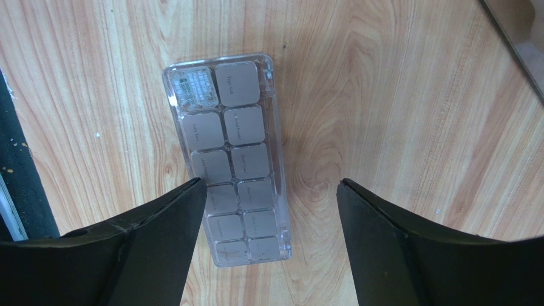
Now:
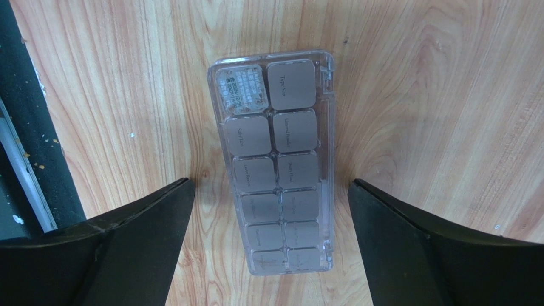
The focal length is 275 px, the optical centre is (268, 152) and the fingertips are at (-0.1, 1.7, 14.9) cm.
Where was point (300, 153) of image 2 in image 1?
[251, 146]
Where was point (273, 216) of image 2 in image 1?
[231, 207]
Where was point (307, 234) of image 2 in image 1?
[264, 223]
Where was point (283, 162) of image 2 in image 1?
[236, 155]
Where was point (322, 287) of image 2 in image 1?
[287, 279]
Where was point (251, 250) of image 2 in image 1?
[215, 242]
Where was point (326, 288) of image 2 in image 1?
[291, 280]
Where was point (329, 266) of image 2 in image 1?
[289, 255]
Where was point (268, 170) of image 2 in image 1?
[224, 162]
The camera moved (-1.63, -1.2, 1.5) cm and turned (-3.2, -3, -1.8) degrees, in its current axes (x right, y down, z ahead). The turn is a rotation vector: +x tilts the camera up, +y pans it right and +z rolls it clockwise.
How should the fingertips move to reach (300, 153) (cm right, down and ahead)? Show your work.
Match in image 1: (251, 146)
Lens distortion: small
Without the rotation = (251, 146) rotated by (3.2, 3, 1.8) degrees = (266, 130)
Parallax in x = 266 - 300 = -34 px
Pixels from centre = 266 - 268 = -2 px
Depth = (focal length * move right - pixels from centre * move ahead) / parallax = (275 * (-1.63) - (-2) * 1.5) / (-34) = (-448.25 - (-3)) / (-34) = -445.25 / (-34) = 13.1 cm
Right of the camera = (x - centre x) * depth / focal length = (300 - 268) * 13.1 / 275 = 1.5 cm
Down from the camera = (y - centre y) * depth / focal length = (153 - 152) * 13.1 / 275 = 0.0 cm
From the fingertips = (right, down, depth) - fingertips = (1.5, 0.0, 13.1) - (-0.1, 1.7, 14.9) = (1.6, -1.7, -1.8) cm
Between the fingers? no
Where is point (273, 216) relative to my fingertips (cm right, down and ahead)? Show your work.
Match in image 1: (231, 207)
Lens distortion: small
Without the rotation = (231, 207) rotated by (3.2, 3, 1.8) degrees = (244, 190)
Parallax in x = 244 - 273 = -29 px
Pixels from centre = 244 - 268 = -24 px
Depth = (focal length * move right - pixels from centre * move ahead) / parallax = (275 * (-1.63) - (-24) * 1.5) / (-29) = (-448.25 - (-36)) / (-29) = -412.25 / (-29) = 14.2 cm
Right of the camera = (x - centre x) * depth / focal length = (273 - 268) * 14.2 / 275 = 0.3 cm
Down from the camera = (y - centre y) * depth / focal length = (216 - 152) * 14.2 / 275 = 3.3 cm
From the fingertips = (right, down, depth) - fingertips = (0.3, 3.3, 14.2) - (-0.1, 1.7, 14.9) = (0.4, 1.6, -0.7) cm
Between the fingers? yes
